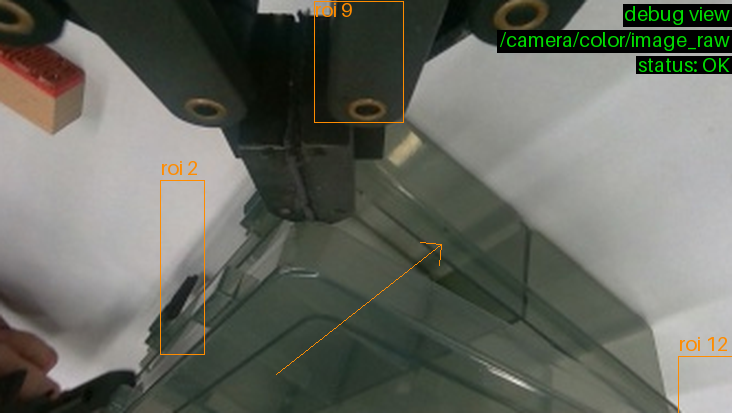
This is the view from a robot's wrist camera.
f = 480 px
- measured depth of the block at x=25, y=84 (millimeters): 166
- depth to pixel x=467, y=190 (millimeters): 145
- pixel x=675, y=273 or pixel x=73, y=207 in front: pixel x=675, y=273
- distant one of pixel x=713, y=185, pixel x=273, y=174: pixel x=713, y=185
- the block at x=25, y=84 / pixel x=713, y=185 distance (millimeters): 223
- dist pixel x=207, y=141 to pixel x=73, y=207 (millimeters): 105
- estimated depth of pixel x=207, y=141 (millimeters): 179
